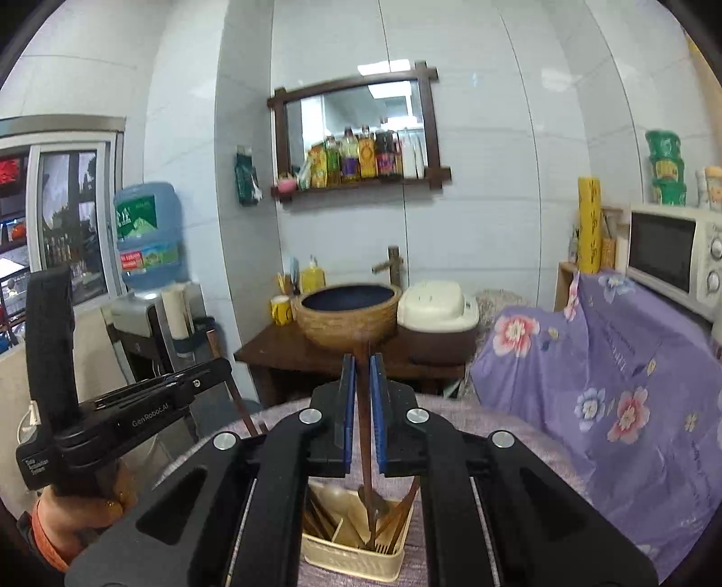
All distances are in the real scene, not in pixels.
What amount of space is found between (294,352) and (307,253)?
510 millimetres

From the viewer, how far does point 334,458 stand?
6.7 cm

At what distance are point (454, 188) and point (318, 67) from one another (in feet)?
2.815

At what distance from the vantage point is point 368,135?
0.969 m

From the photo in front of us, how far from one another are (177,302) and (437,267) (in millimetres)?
996

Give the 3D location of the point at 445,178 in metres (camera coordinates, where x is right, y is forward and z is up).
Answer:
(0.328, 0.985, 0.441)

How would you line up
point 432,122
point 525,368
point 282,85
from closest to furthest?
point 525,368 < point 432,122 < point 282,85

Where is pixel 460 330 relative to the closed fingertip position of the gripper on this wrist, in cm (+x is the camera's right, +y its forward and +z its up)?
(25.6, 55.3, -6.4)

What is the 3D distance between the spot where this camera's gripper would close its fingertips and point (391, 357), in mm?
711

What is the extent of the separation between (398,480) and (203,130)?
117.9cm

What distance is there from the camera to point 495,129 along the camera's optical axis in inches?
35.60

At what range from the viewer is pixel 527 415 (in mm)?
620

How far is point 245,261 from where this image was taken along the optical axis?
1010 mm

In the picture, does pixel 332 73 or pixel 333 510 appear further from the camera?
pixel 332 73

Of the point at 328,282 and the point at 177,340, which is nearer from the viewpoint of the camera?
the point at 177,340

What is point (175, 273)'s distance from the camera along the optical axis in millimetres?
874

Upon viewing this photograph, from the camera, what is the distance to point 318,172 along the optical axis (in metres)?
1.041

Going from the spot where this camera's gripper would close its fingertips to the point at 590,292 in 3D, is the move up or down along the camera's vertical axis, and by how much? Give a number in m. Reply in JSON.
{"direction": "up", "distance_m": 0.032}

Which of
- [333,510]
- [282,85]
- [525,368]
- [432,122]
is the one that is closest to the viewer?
[333,510]

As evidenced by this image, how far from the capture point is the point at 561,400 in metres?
0.608

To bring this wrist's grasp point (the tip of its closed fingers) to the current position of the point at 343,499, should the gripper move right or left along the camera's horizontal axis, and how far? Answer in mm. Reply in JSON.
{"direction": "left", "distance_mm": 21}

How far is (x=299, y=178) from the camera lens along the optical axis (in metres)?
1.063

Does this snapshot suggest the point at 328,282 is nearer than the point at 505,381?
No

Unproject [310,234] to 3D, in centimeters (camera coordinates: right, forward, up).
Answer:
(-22.8, 121.6, 25.6)

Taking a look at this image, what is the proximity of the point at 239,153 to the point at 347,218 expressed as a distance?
534 mm

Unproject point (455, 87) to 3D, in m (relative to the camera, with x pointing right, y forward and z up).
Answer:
(0.398, 0.885, 0.857)

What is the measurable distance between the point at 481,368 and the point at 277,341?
0.712 metres
